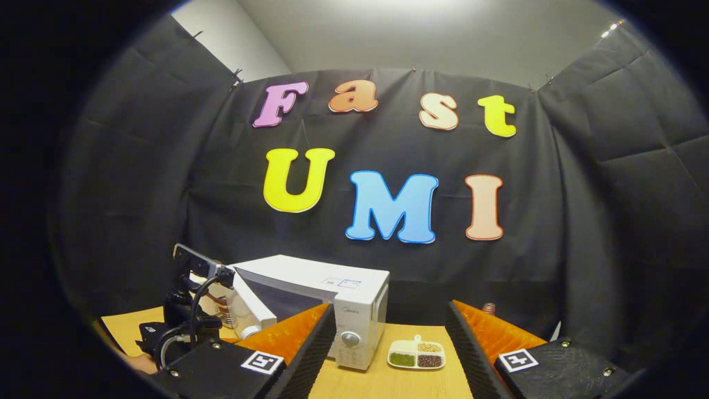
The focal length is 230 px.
Input: Estimate depth: the surface at column 437, row 282. Report lengths in cm.
Output: 75.4 centimetres
Input: Is the microwave seen at column 356, row 306 in excess of 70 centimetres from the lens?
Output: No
Input: How far into the scene is the surface at column 263, row 357, counting from the camera? Report lengths in cm.
Output: 6.7 centimetres
